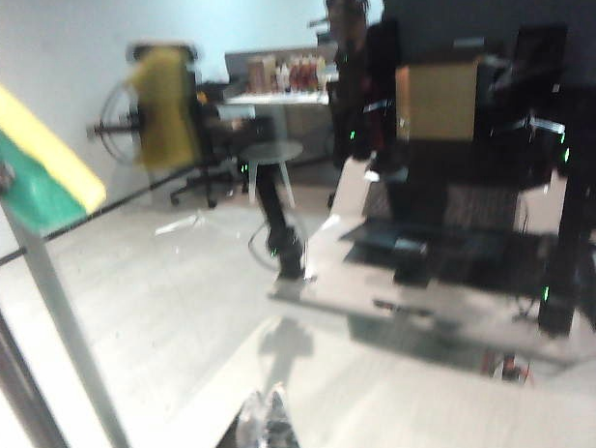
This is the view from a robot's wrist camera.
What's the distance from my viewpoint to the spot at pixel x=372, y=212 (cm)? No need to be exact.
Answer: 139 cm.
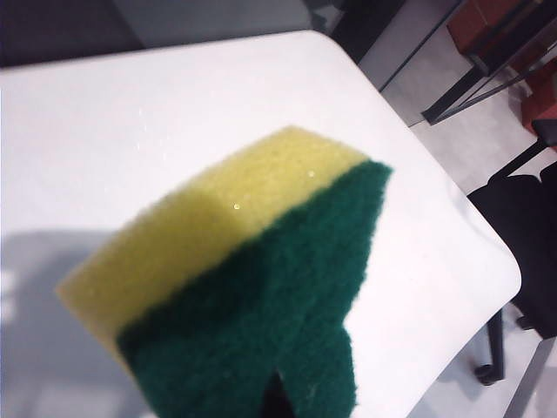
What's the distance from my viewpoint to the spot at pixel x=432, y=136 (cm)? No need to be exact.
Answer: 199 cm.
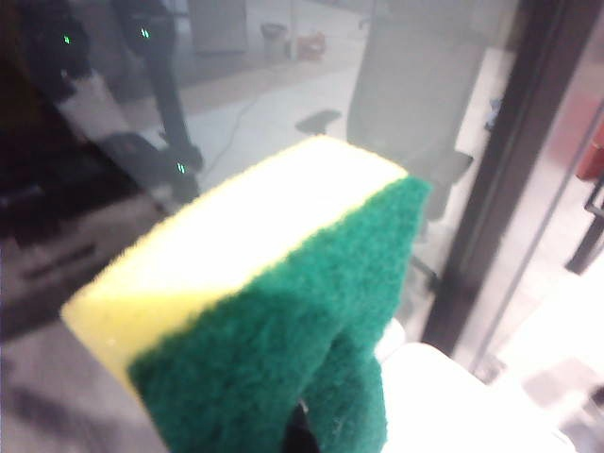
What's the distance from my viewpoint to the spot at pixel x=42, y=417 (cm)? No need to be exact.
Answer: 62 cm.
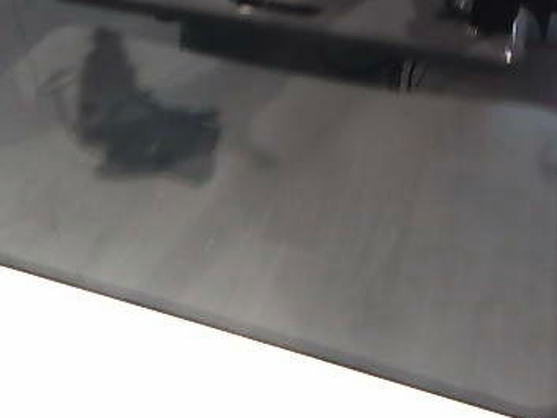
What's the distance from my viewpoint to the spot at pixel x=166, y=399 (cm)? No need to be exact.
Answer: 58 cm.
